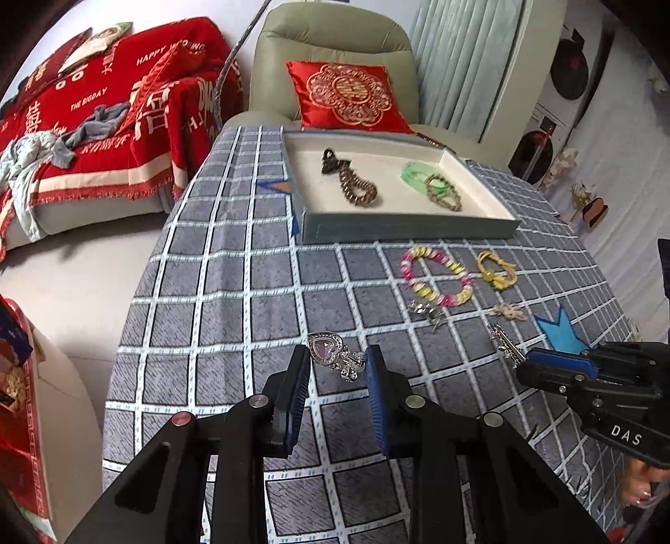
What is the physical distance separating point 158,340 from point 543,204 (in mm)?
749

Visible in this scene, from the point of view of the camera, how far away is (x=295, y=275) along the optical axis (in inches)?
7.99

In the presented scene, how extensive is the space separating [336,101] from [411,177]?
0.623m

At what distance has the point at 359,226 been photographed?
22.1 centimetres

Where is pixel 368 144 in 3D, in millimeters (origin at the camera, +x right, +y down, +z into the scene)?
(48, -223, 361)

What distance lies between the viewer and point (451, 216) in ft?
0.778

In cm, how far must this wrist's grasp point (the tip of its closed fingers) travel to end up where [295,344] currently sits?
4.6

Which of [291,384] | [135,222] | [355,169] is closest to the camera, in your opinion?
[291,384]

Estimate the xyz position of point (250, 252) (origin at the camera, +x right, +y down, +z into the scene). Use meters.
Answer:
(-0.075, -0.028, 0.211)

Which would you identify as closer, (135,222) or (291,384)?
(291,384)

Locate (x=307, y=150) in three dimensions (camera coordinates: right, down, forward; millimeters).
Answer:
(-46, -201, 344)

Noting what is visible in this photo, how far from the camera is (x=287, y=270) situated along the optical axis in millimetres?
204

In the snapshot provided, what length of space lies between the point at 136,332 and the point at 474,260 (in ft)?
1.059

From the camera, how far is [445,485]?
0.135ft

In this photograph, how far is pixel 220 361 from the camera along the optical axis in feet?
0.494

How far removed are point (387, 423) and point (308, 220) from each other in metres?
0.168

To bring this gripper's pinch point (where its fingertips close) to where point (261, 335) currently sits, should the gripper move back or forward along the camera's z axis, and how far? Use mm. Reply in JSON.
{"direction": "forward", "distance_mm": 37}

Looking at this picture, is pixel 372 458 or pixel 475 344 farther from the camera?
pixel 475 344

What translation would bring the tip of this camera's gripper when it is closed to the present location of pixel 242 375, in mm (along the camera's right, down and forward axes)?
(-60, 22, 18)

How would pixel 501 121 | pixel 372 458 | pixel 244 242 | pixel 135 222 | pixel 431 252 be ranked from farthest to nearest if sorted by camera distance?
pixel 135 222
pixel 501 121
pixel 431 252
pixel 244 242
pixel 372 458

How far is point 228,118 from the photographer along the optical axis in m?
0.982

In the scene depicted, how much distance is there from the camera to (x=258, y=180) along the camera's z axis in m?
0.285

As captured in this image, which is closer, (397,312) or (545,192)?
(397,312)

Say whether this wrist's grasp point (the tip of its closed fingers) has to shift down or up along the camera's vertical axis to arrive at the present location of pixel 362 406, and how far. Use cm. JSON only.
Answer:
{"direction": "down", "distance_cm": 3.9}

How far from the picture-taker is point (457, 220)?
245 mm

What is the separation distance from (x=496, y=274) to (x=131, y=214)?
116.7 centimetres

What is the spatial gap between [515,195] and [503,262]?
31.3 centimetres
